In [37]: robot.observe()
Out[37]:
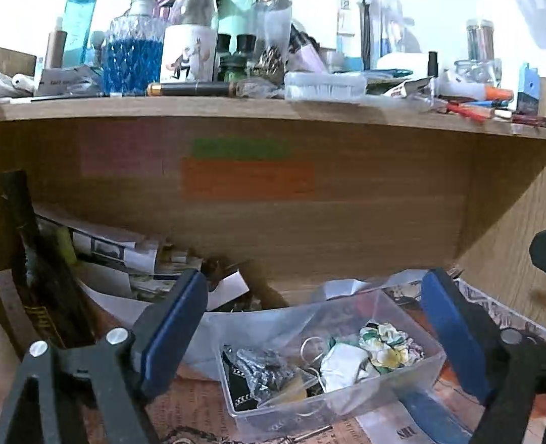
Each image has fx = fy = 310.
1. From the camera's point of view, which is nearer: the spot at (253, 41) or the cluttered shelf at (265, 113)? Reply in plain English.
The cluttered shelf at (265, 113), I think.
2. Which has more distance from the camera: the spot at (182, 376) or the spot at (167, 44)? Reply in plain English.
Probably the spot at (182, 376).
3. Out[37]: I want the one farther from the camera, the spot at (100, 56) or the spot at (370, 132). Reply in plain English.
The spot at (370, 132) is more distant.
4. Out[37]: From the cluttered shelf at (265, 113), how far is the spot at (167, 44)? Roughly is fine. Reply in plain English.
About 115 mm.
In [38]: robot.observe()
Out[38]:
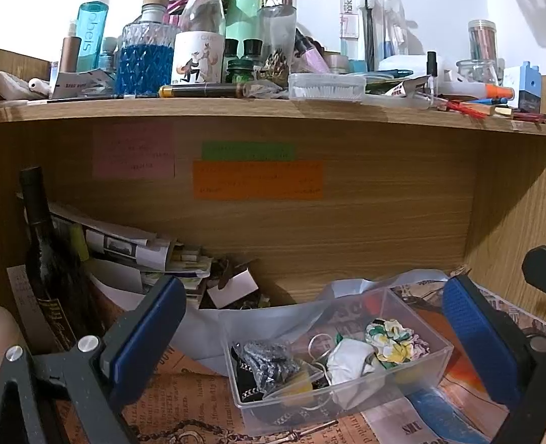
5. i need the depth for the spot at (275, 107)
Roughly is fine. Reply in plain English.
That's 241 mm.
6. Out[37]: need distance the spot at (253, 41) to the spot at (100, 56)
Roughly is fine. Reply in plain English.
Roughly 207 mm.
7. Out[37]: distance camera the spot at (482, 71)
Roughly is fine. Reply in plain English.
330 mm or so.
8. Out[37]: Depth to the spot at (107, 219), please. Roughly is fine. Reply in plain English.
I'd say 452 mm.
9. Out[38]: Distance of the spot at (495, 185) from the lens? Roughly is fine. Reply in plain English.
The depth is 451 mm.
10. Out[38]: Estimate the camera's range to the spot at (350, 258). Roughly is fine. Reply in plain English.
It's roughly 536 mm from the lens.
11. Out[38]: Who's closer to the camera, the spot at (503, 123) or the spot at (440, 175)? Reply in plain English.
The spot at (503, 123) is nearer the lens.
